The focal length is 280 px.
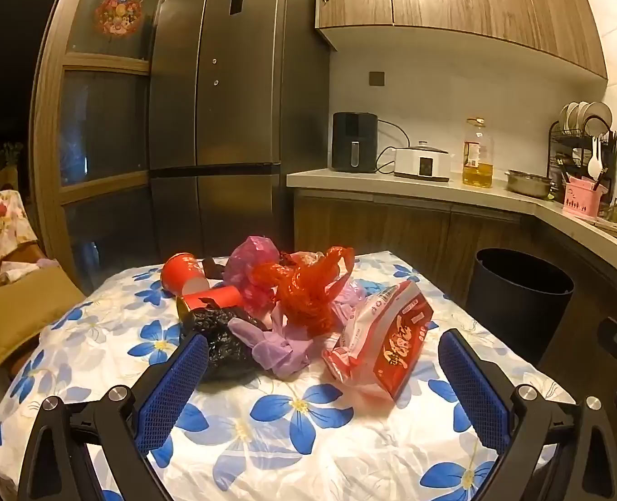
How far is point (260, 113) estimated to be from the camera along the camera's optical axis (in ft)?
3.02

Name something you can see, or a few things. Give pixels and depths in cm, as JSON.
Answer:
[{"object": "red cup", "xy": [183, 273], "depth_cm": 42.8}, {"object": "flowered tablecloth", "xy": [304, 464], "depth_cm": 19.4}, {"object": "red plastic bag", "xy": [314, 292], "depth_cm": 30.5}, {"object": "purple glove", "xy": [277, 350], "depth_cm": 28.6}, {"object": "red snack bag", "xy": [386, 345], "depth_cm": 29.4}, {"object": "black bag", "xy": [222, 345], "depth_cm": 26.5}]

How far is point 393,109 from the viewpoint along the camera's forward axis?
4.460 ft

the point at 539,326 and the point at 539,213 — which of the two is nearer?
the point at 539,326

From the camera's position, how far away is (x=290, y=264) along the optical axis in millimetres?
438

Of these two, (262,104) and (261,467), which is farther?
(262,104)

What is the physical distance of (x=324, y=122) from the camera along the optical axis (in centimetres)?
142.1

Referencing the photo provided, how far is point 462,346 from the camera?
89mm

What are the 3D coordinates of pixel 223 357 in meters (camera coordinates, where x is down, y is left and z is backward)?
(0.106, 0.086, -0.257)

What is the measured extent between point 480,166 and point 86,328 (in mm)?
1483

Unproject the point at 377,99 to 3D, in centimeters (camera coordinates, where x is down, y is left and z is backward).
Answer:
(-84.7, -37.4, -137.0)

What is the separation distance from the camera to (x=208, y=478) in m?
0.16

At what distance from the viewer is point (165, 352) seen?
308 millimetres

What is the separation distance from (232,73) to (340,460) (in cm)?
116.1

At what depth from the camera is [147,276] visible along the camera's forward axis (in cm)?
54.2

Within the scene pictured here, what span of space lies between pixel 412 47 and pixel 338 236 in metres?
1.15

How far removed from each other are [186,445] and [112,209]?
4.207 ft

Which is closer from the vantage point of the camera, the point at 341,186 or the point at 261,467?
the point at 261,467
